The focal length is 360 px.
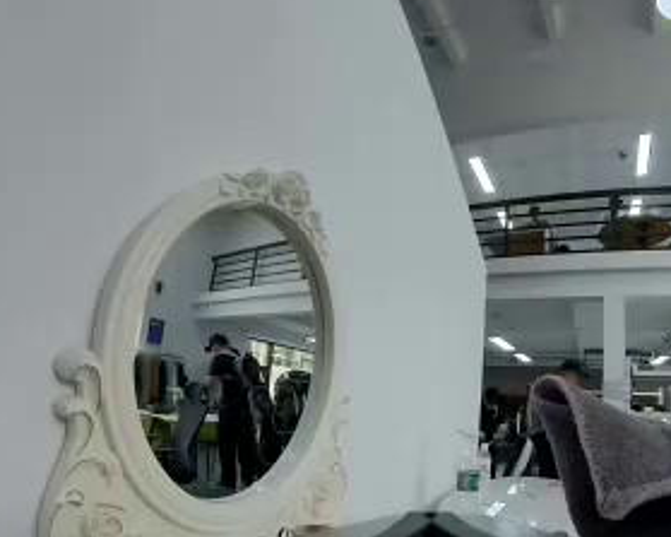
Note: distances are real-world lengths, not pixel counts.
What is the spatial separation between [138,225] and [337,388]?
54.7 centimetres

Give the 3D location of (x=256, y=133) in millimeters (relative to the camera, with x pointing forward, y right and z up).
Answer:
(730, -159, 264)

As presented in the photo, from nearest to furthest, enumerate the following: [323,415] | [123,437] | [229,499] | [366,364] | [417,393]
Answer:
[123,437] → [229,499] → [323,415] → [366,364] → [417,393]

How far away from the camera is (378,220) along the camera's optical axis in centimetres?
109.8

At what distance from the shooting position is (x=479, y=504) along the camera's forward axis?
1035mm

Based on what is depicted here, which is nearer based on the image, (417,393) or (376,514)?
(376,514)

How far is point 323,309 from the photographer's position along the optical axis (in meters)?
0.876

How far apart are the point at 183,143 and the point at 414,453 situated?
112.1 cm

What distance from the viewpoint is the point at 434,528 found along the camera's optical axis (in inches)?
3.21

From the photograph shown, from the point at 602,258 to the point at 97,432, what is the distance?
408.5cm

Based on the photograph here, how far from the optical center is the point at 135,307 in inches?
20.06

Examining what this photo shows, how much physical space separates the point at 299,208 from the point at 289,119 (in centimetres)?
20.4

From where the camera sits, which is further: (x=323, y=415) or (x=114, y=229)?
(x=323, y=415)

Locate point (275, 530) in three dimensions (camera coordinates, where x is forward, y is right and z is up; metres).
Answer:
(0.621, -0.146, -0.512)

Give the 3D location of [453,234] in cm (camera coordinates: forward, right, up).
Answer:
(167.6, 54.9, 17.3)

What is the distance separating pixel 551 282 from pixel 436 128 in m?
2.687

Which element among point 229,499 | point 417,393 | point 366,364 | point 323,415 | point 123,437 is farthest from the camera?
point 417,393

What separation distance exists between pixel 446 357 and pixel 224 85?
4.114 feet

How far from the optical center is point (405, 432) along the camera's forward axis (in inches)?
42.61

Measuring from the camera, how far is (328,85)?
3.107 feet

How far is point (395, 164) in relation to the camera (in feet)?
4.017

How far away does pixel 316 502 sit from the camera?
28.21 inches

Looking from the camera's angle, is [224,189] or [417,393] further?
[417,393]
